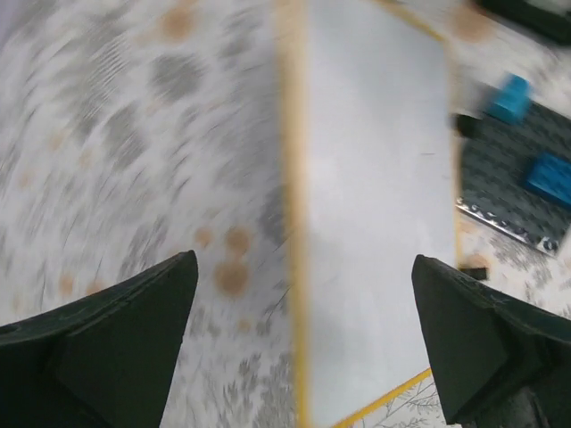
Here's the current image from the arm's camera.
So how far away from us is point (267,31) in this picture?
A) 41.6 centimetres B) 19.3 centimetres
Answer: A)
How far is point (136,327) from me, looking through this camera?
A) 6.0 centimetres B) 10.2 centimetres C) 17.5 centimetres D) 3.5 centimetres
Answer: B)
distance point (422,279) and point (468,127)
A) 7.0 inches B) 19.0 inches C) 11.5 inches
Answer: C)
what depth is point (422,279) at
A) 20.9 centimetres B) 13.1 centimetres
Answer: B)
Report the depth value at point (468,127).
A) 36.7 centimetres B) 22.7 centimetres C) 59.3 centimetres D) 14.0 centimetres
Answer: A)
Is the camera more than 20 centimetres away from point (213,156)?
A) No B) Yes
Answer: B)
